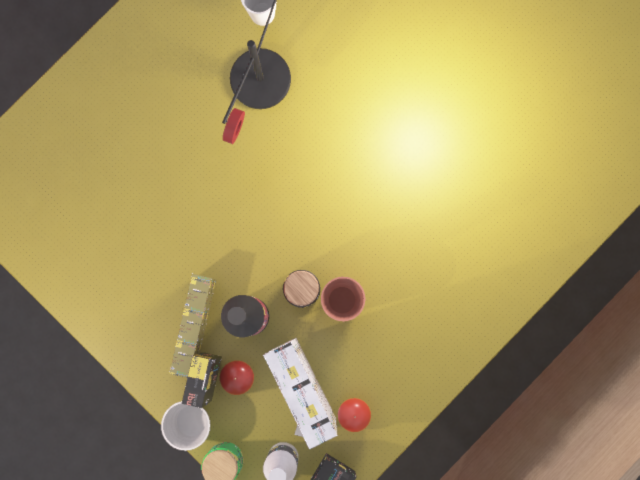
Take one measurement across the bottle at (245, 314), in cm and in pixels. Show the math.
True size ≈ 7.2 cm
Edge pixels: (245, 295), (245, 336)
Size in pixels = 336 − 295 = 41 px
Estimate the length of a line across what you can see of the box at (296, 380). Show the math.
True size ≈ 17.2 cm
Edge pixels: (279, 346), (326, 440)
Size in pixels = √((326 − 279)² + (440 − 346)²) = 105 px
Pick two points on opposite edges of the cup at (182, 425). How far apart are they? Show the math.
True size ≈ 9.3 cm
Edge pixels: (162, 420), (208, 433)
Size in pixels = √((208 − 162)² + (433 − 420)²) = 48 px
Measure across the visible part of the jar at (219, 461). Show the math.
True size ≈ 7.7 cm
Edge pixels: (203, 461), (243, 461)
Size in pixels = 243 − 203 = 40 px
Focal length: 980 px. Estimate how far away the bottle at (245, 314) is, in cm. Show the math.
Depth = focal length × true size ÷ size in pixels = 980 × 7.2 ÷ 41 = 172.1 cm
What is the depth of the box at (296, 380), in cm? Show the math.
Depth = focal length × true size ÷ size in pixels = 980 × 17.2 ÷ 105 = 160.5 cm
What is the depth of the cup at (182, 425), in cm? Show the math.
Depth = focal length × true size ÷ size in pixels = 980 × 9.3 ÷ 48 = 189.9 cm
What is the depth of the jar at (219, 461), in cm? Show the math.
Depth = focal length × true size ÷ size in pixels = 980 × 7.7 ÷ 40 = 188.7 cm
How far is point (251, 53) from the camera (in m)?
1.746
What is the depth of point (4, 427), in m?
2.733
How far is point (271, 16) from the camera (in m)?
1.862
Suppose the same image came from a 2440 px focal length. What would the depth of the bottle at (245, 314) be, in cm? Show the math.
Depth = focal length × true size ÷ size in pixels = 2440 × 7.2 ÷ 41 = 428.5 cm
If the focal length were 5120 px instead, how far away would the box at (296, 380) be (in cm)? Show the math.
Depth = focal length × true size ÷ size in pixels = 5120 × 17.2 ÷ 105 = 838.7 cm
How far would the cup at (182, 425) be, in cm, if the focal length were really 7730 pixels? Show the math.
Depth = focal length × true size ÷ size in pixels = 7730 × 9.3 ÷ 48 = 1497.7 cm
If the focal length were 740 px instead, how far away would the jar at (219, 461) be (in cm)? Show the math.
Depth = focal length × true size ÷ size in pixels = 740 × 7.7 ÷ 40 = 142.4 cm
